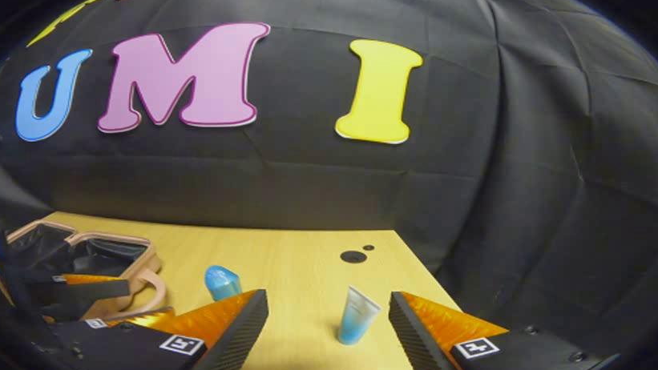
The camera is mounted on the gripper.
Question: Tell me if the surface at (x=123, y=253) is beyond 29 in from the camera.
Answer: no

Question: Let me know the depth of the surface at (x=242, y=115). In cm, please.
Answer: 46.4 cm

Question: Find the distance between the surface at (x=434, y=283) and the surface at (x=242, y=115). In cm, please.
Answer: 53.3 cm

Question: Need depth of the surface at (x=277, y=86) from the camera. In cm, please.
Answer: 46.0 cm

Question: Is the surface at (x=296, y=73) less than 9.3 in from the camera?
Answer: no

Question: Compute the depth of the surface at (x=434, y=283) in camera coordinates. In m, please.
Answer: 0.434 m

